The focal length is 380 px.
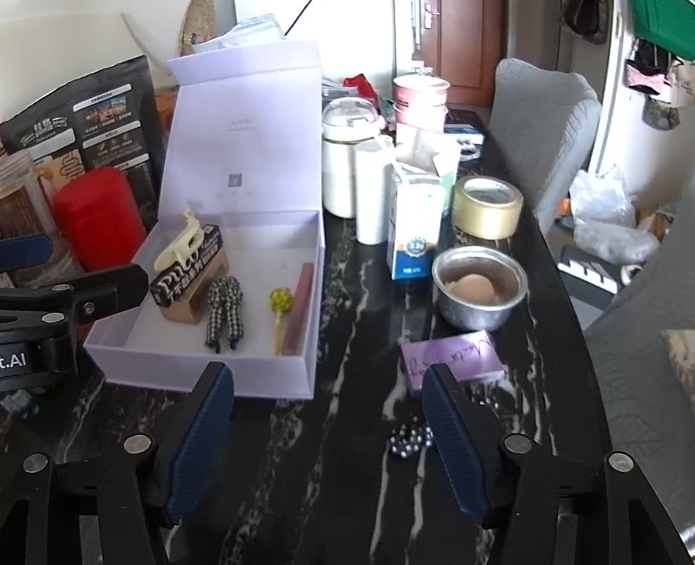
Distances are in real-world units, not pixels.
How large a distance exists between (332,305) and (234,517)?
0.245 meters

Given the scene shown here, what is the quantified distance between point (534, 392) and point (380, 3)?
100.5 centimetres

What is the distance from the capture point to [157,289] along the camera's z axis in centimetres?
33.6

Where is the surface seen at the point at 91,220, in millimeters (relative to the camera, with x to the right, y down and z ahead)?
(-284, -67, 342)

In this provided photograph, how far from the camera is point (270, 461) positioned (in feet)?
0.914

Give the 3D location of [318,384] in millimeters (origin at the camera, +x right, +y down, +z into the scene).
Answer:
(-26, 95, 337)

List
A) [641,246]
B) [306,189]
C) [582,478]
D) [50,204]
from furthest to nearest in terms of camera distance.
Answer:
1. [641,246]
2. [306,189]
3. [50,204]
4. [582,478]

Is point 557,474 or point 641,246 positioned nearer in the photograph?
point 557,474

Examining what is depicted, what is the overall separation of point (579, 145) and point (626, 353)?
32.2cm

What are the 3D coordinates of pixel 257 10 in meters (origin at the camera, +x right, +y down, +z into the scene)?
(-0.249, -0.781, 0.844)

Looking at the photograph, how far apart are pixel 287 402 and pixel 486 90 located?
4041 millimetres

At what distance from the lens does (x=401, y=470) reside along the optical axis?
27.2 cm

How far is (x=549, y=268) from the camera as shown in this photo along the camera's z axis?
17.66 inches

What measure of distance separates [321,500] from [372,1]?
1.094 metres

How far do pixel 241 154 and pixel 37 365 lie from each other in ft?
1.417

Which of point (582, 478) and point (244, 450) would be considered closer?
point (582, 478)

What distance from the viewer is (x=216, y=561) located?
0.691 feet

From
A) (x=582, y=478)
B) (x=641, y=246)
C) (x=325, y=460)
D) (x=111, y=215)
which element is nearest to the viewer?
(x=582, y=478)

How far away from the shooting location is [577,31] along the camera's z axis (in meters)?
1.443

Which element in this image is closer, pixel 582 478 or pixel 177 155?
pixel 582 478

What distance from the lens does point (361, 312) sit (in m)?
0.403

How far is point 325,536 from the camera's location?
0.232 metres

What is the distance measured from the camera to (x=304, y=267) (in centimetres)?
44.2
